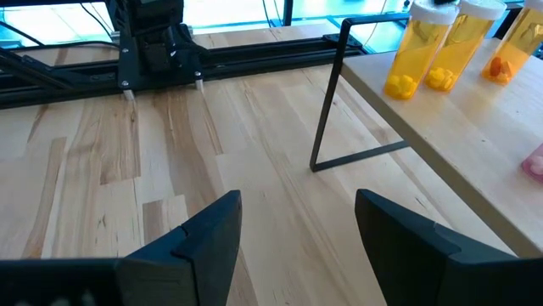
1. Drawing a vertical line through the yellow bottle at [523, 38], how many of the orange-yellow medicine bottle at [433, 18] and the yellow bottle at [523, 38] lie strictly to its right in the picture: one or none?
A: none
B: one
A
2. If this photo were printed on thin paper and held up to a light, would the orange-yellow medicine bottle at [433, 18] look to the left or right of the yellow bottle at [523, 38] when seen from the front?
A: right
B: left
B
